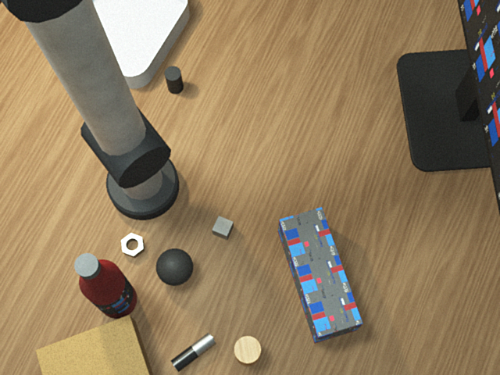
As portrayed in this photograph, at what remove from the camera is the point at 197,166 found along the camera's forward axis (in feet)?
3.982

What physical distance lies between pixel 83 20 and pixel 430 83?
28.88 inches

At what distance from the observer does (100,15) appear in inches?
51.48

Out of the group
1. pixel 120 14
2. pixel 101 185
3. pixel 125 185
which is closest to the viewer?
pixel 125 185

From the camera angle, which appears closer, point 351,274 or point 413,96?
point 351,274

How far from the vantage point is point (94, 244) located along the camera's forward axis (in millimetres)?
1170

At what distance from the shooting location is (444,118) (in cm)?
123.1

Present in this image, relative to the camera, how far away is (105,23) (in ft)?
4.270

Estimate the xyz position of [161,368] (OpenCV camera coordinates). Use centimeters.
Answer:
(-13.4, 27.3, 110.5)

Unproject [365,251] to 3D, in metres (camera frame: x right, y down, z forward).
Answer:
(0.183, 0.102, 1.165)

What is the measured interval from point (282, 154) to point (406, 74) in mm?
259

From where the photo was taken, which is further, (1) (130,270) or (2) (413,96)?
(2) (413,96)

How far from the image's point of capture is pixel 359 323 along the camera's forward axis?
3.471ft

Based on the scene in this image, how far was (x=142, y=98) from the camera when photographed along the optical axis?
4.119ft

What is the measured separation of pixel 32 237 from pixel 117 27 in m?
0.400

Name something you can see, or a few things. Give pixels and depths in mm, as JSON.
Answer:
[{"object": "bottle", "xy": [105, 286], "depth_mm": 978}, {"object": "battery", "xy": [193, 351], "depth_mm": 1093}]

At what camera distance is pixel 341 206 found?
1.190m

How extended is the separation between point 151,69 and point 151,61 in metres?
0.021
